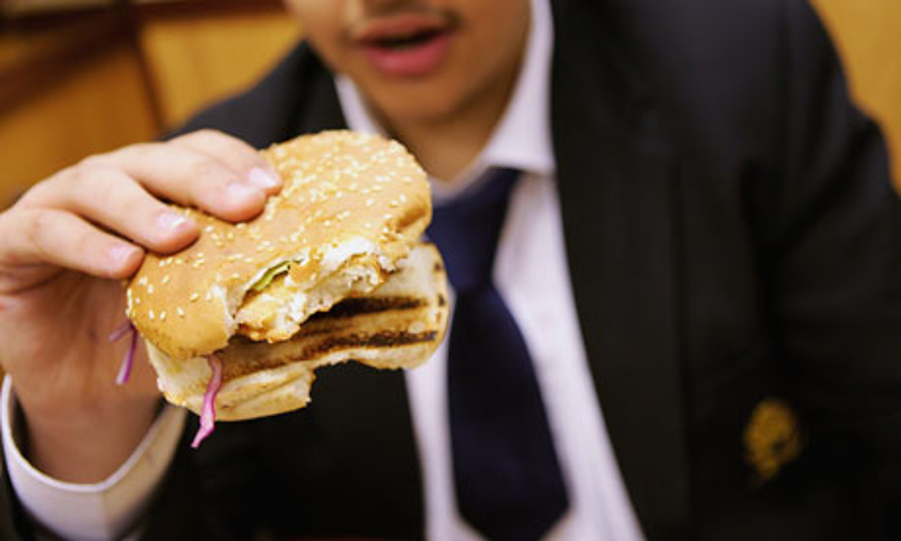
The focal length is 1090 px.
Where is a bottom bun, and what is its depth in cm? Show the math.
Pixel: (320, 344)
Edges: (175, 402), (445, 296)
Apparent size = sqrt((445 - 175)^2 + (402 - 296)^2) = 290 px
True size ≈ 9.9 cm
Depth = focal length * true size / apparent size = 1090 * 9.9 / 290 = 37.2 cm
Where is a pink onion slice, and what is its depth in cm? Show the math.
Pixel: (208, 402)
Edges: (196, 447), (218, 357)
Apparent size = sqrt((218 - 196)^2 + (447 - 357)^2) = 93 px
True size ≈ 3.0 cm
Depth = focal length * true size / apparent size = 1090 * 3.0 / 93 = 35.2 cm
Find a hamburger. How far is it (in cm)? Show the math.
Pixel: (298, 285)
Edges: (157, 379), (427, 195)
Apparent size = sqrt((427 - 157)^2 + (379 - 195)^2) = 327 px
True size ≈ 10.9 cm
Depth = focal length * true size / apparent size = 1090 * 10.9 / 327 = 36.3 cm
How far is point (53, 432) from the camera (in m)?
0.437
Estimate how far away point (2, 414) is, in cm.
43.2
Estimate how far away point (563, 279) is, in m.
0.543
